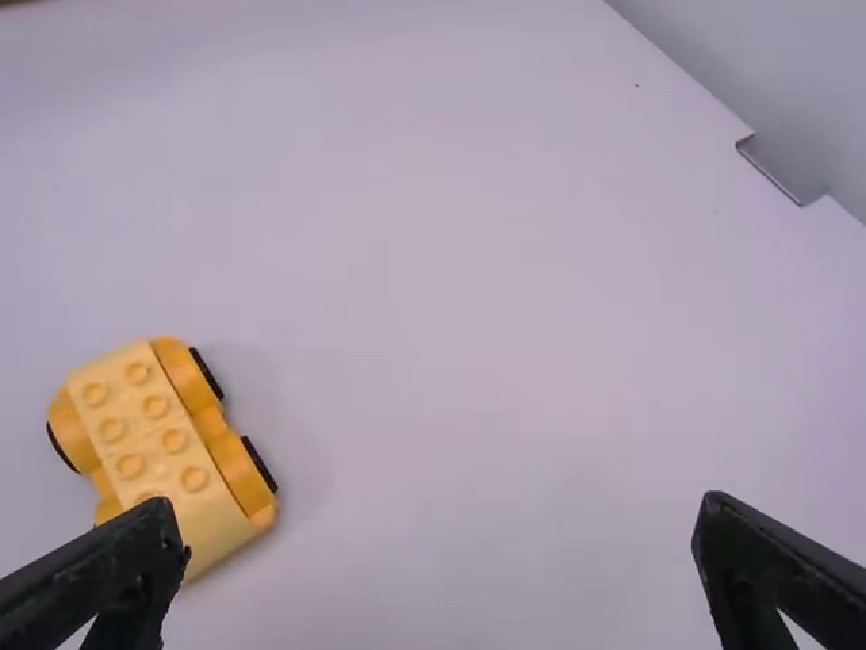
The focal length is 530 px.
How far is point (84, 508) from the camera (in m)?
0.211
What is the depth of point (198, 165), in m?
0.300
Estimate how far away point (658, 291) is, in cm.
30.3
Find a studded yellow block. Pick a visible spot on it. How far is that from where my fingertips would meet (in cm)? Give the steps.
Where the fingertips would meet: pixel (438, 526), depth ≈ 9.5 cm
Studded yellow block: pixel (137, 423), depth ≈ 19.0 cm
Ahead = object depth − fingertip depth = 19.0 − 9.5 = 9.5 cm
Right of the fingertips ≈ -10.8 cm
Down from the fingertips ≈ -0.2 cm
Distance = √(ahead² + right² + down²) = √(9.5² + (-10.8)² + (-0.2)²) = 14.4 cm
